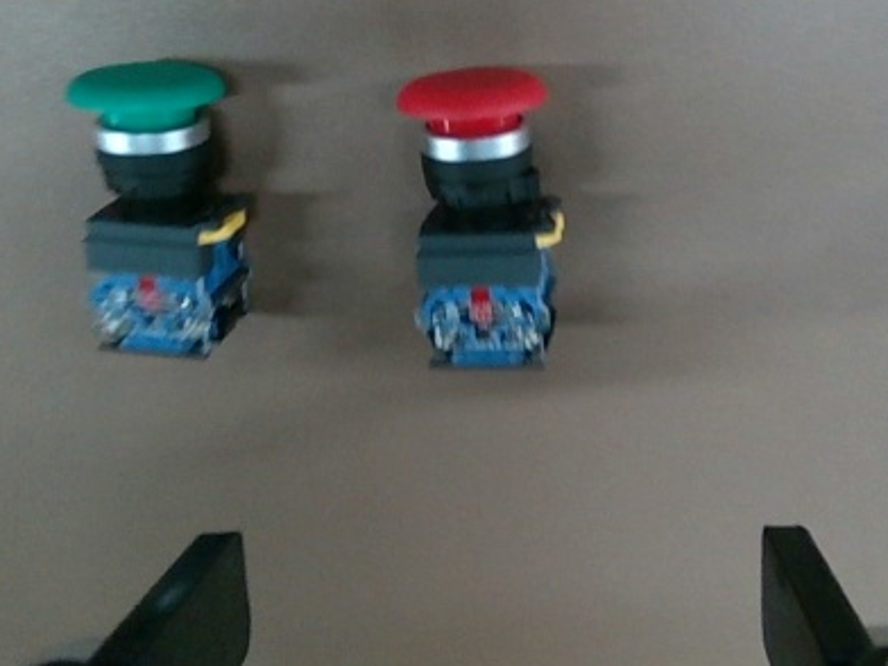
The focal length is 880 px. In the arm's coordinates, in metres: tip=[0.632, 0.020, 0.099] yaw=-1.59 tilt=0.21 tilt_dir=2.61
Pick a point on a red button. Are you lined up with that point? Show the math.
Red button: at (474, 103)
Where the gripper would land: (552, 347)
Gap right in the picture ~ -0.017 m
Gap up in the picture ~ 0.071 m
Picture right, in the arm's axes = (cos(yaw), sin(yaw)) = (cos(-1.59), sin(-1.59)) = (-0.019, -1.000)
Picture up, in the arm's axes = (-sin(yaw), cos(yaw)) = (1.000, -0.019)
Move = gap right * picture right + gap up * picture up = -0.017 * (-0.019, -1.000) + 0.071 * (1.000, -0.019) = (0.071, 0.016) m
Goal = tip + move = (0.632, 0.020) + (0.071, 0.016) = (0.703, 0.036) m
Distance to move = sqrt(0.071**2 + 0.016**2) = 0.073 m
Lined up (within 0.02 m)? 0.073 >= 0.02, so no
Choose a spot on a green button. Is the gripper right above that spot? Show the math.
Green button: at (157, 96)
Where the gripper would land: (552, 347)
Gap right in the picture ~ -0.101 m
Gap up in the picture ~ 0.073 m
Picture right, in the arm's axes = (cos(yaw), sin(yaw)) = (cos(-1.59), sin(-1.59)) = (-0.019, -1.000)
Picture up, in the arm's axes = (-sin(yaw), cos(yaw)) = (1.000, -0.019)
Move = gap right * picture right + gap up * picture up = -0.101 * (-0.019, -1.000) + 0.073 * (1.000, -0.019) = (0.075, 0.100) m
Goal = tip + move = (0.632, 0.020) + (0.075, 0.100) = (0.707, 0.120) m
Distance to move = sqrt(0.075**2 + 0.100**2) = 0.125 m
Lined up (within 0.02 m)? 0.125 >= 0.02, so no
